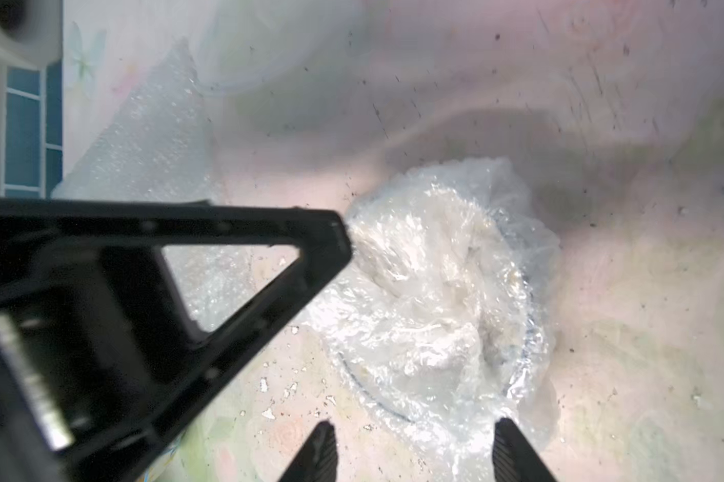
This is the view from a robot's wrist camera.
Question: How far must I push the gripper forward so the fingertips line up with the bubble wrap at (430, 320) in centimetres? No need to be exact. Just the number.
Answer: 8

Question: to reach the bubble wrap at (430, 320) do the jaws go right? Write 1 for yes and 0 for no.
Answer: 1

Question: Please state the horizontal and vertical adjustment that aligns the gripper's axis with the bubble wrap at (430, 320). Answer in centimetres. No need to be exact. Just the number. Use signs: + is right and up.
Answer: 1, -4

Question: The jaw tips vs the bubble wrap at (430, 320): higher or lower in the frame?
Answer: lower

